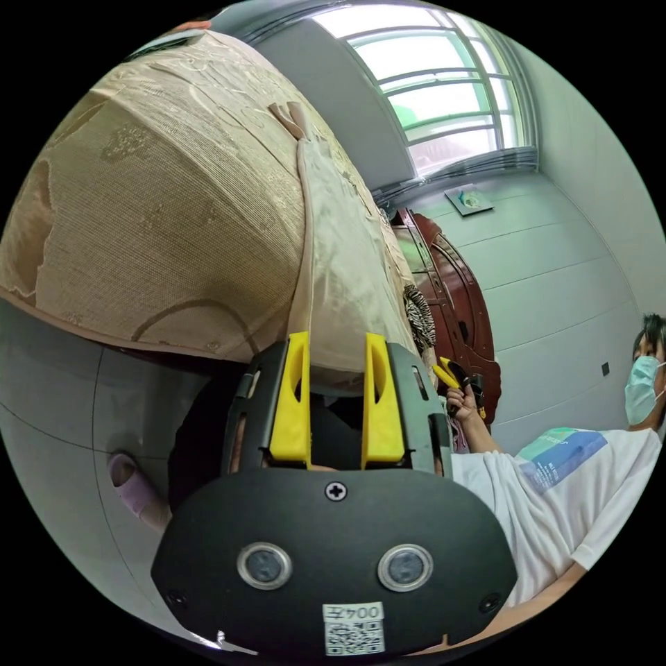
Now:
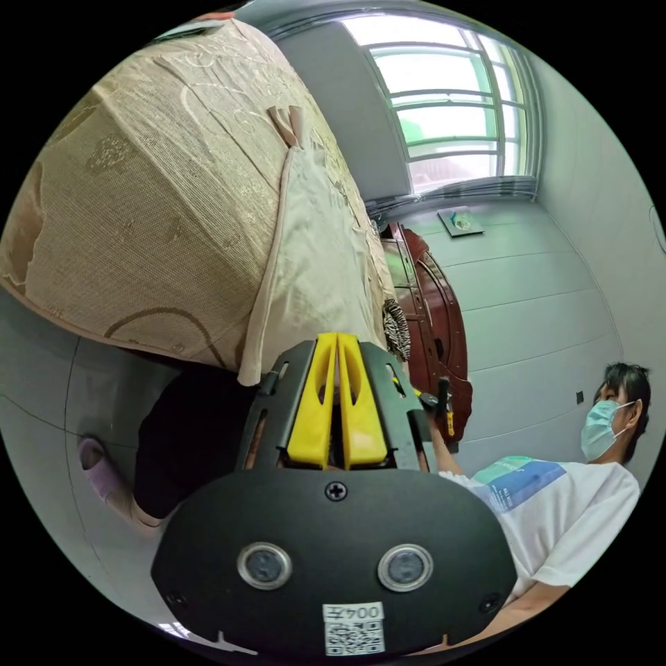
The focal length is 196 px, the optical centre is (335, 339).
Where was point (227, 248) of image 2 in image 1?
[264, 230]
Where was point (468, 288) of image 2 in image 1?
[485, 267]
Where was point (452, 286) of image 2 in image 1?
[469, 266]
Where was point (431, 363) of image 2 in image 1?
[457, 346]
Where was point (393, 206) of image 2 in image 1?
[399, 192]
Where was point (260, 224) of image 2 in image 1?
[290, 208]
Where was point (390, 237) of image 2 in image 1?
[401, 224]
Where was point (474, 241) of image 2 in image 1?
[485, 218]
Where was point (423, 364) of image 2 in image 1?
[449, 348]
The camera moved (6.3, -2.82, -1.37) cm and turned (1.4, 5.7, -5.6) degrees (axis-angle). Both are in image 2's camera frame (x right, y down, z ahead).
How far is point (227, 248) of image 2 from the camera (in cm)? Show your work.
Match in image 1: (264, 230)
Lens distortion: too large to triangulate
Estimated depth ≈ 31.1 cm
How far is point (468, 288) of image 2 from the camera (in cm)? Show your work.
Match in image 1: (485, 267)
Lens distortion: too large to triangulate
Estimated depth ≈ 322.1 cm
